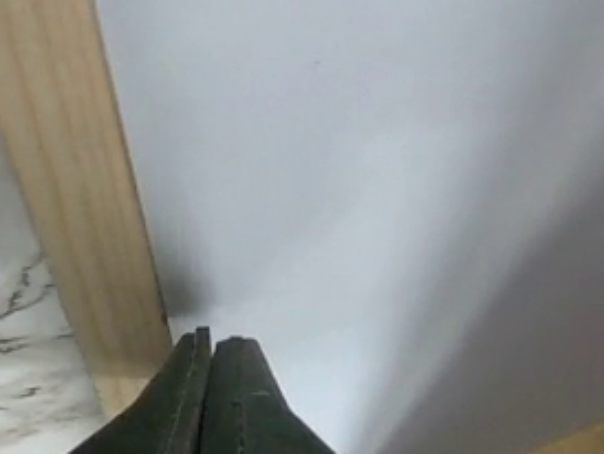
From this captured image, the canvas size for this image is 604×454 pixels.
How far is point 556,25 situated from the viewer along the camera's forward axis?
14.3 cm

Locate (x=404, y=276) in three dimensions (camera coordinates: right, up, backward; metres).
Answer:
(0.021, -0.010, -0.179)

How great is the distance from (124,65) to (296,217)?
4.6cm

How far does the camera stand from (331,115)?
0.470 ft

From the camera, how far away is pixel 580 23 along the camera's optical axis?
14.4cm

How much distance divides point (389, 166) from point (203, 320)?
49 mm

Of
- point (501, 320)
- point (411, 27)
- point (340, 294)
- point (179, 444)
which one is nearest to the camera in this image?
point (179, 444)

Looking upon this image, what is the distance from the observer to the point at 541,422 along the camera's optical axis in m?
0.238

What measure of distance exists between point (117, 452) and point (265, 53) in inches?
2.60

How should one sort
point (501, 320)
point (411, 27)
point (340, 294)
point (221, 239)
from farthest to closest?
point (501, 320) → point (340, 294) → point (221, 239) → point (411, 27)

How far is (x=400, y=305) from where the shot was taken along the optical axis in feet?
0.607

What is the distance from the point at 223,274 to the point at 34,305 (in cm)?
3.6

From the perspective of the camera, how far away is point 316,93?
13.9cm

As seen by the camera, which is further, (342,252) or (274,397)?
(342,252)

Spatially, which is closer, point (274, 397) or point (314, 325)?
point (274, 397)

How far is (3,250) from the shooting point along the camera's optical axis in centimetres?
14.6

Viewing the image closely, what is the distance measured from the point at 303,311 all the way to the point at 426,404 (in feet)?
0.186

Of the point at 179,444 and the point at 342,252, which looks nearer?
the point at 179,444

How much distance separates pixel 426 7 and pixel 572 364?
0.400 feet

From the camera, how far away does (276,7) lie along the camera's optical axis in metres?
0.126

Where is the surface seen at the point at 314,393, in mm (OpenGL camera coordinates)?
(3, -39, -201)

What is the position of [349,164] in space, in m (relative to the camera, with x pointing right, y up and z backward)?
(0.008, 0.011, -0.152)

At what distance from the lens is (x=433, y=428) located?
227 millimetres
